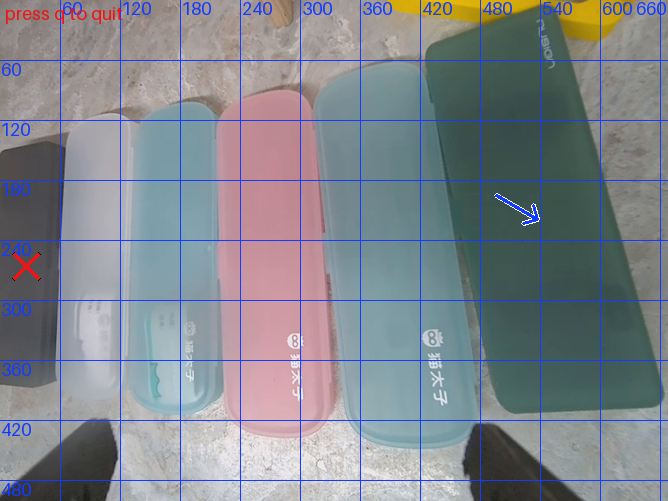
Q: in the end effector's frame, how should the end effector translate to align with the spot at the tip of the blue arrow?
Right by 131 millimetres, then up by 2 millimetres.
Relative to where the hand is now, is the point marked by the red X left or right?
Left.
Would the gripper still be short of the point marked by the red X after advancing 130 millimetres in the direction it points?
Yes.
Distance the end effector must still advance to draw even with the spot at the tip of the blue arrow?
116 millimetres.
